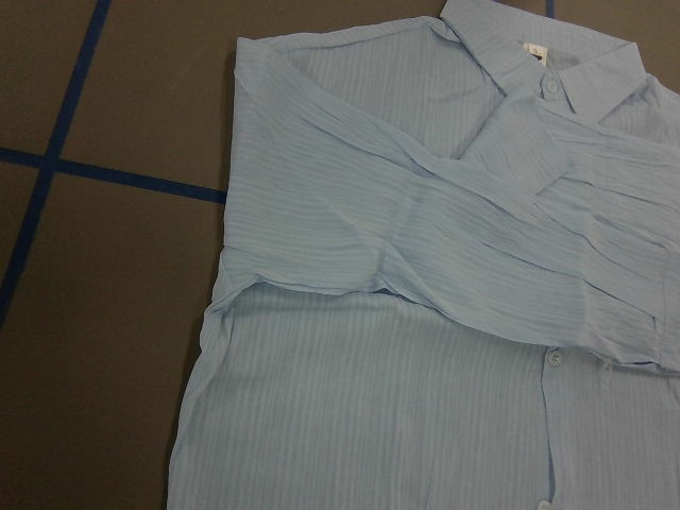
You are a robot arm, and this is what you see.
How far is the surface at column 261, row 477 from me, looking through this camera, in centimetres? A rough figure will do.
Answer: 32 cm
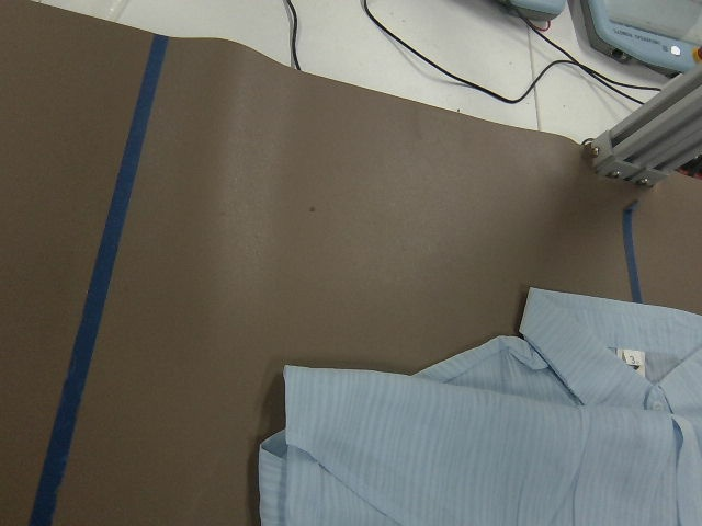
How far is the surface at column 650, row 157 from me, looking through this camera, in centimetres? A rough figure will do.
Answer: 42 cm
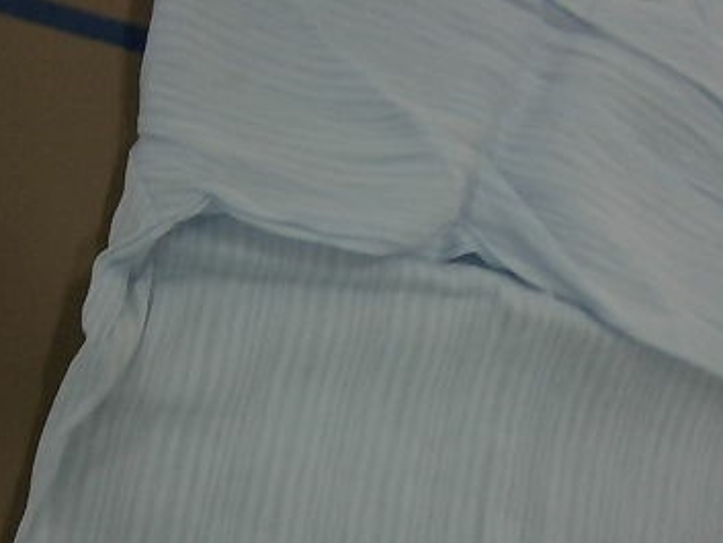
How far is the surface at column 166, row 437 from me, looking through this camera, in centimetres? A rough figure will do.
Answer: 29 cm
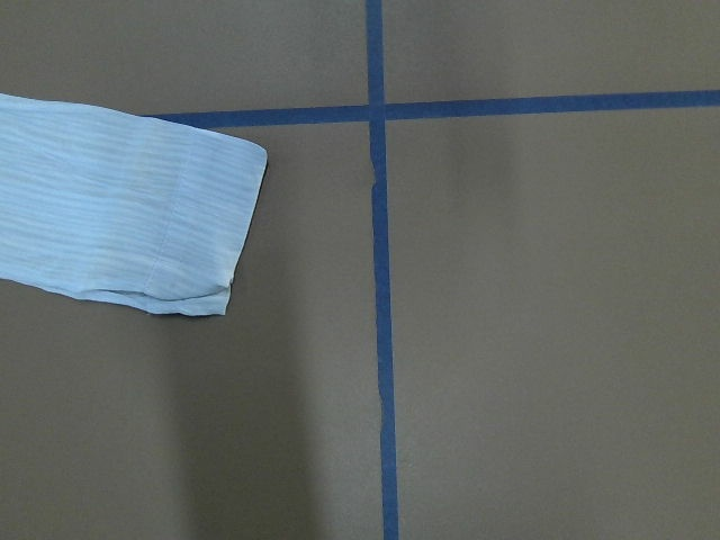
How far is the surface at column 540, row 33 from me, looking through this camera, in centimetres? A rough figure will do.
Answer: 33 cm
